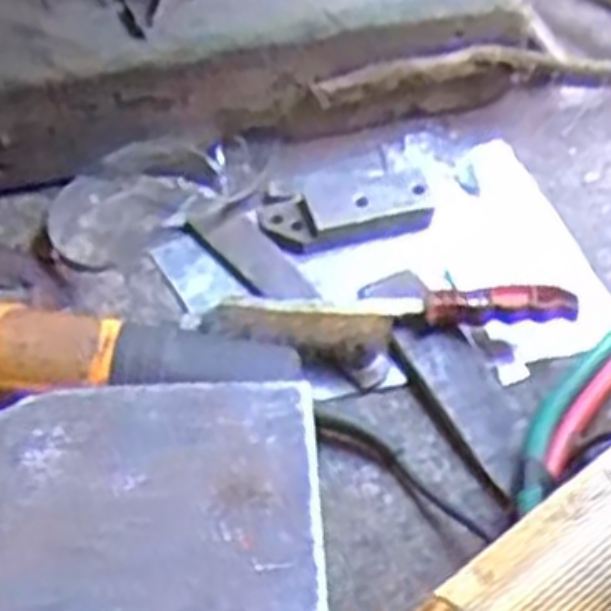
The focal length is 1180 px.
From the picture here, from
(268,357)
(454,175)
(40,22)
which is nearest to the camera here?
(268,357)

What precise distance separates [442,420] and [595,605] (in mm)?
524

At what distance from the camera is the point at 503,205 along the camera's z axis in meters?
0.839

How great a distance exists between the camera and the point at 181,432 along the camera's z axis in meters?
0.402

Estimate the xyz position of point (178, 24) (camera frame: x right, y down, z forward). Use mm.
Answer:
(-82, -182, 790)

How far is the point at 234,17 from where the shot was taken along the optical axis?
0.801m

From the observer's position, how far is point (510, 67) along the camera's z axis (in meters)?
0.847

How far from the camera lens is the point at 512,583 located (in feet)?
0.633

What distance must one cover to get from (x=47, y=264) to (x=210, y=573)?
1.507 ft

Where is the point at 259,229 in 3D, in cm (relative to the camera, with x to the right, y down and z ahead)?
(-3.1, -5.1, 81.1)

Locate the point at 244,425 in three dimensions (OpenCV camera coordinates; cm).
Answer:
(-2.1, 4.1, 40.4)

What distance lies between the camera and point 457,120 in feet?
2.880

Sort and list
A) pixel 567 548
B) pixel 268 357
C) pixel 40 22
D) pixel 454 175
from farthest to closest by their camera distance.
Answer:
1. pixel 454 175
2. pixel 40 22
3. pixel 268 357
4. pixel 567 548

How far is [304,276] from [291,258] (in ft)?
0.056

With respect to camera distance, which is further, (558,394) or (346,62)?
(346,62)

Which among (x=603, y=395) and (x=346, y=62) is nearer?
(x=603, y=395)

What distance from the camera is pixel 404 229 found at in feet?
2.647

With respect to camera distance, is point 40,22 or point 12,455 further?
point 40,22

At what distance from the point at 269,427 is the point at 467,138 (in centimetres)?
51.5

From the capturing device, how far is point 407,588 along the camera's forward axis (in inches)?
25.02

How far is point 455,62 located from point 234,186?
17.6 centimetres

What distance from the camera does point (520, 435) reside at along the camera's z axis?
27.42 inches

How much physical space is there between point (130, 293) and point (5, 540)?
0.395 meters
